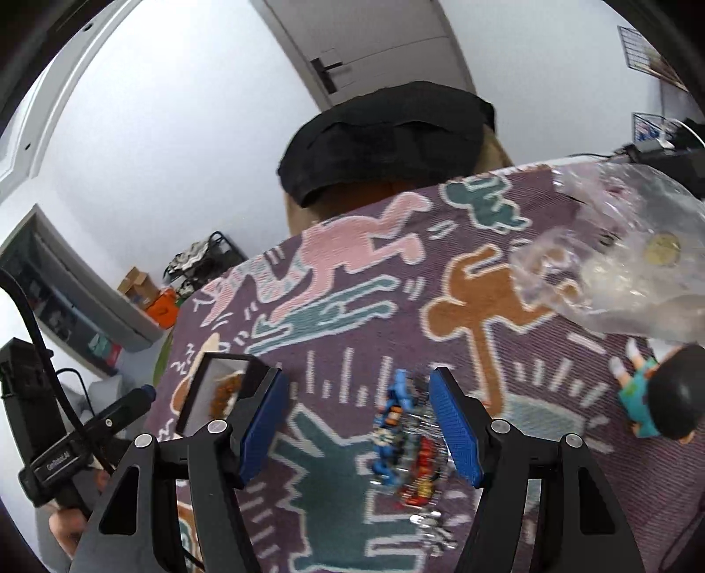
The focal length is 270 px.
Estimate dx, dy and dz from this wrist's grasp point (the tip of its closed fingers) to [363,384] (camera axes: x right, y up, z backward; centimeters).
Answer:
(0.6, -4.2, -12.8)

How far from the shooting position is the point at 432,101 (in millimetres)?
417

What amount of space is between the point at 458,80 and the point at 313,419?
1.727 meters

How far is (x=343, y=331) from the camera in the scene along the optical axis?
1.012ft

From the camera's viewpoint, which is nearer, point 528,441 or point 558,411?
point 528,441

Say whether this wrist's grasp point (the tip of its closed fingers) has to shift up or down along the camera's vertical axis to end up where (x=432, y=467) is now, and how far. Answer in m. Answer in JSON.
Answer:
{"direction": "down", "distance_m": 0.086}

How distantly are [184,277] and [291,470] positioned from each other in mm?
2126

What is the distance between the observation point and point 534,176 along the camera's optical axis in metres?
0.307

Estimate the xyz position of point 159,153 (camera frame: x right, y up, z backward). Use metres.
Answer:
(-1.295, 0.988, -1.229)

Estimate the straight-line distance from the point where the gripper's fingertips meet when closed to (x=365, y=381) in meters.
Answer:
0.135

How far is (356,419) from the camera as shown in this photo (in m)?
0.236

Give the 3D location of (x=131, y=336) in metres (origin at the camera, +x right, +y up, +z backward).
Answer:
(-2.475, -0.356, -2.214)

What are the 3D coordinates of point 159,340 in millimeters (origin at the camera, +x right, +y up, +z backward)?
(-2065, -380, -2281)

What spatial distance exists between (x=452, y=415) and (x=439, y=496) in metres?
0.135

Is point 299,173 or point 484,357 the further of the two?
point 299,173

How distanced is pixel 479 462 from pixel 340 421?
19.8 centimetres

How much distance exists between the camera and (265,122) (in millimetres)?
1240

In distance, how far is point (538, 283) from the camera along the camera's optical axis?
0.635 feet

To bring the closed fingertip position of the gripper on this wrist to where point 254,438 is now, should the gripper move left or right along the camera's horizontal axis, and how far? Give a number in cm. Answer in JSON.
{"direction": "left", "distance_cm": 3.4}

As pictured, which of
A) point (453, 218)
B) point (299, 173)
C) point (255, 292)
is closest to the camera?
point (453, 218)

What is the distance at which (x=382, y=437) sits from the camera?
0.184 metres

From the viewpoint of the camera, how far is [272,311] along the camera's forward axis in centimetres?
39.2

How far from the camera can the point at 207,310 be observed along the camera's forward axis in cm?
48.9

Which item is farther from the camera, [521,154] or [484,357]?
[521,154]

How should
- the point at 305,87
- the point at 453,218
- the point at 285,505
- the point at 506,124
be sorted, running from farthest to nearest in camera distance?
the point at 305,87
the point at 506,124
the point at 453,218
the point at 285,505

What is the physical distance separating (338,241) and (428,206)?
0.464ft

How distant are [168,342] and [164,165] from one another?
1604 millimetres
